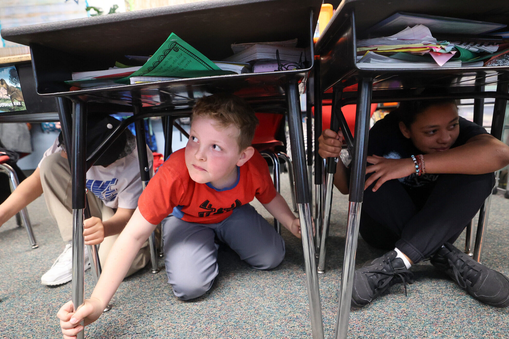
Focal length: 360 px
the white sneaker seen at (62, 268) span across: 81 millimeters
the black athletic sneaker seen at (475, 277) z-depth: 909 millimeters
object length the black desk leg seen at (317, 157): 615 millimeters
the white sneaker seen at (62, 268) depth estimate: 1114 millimeters
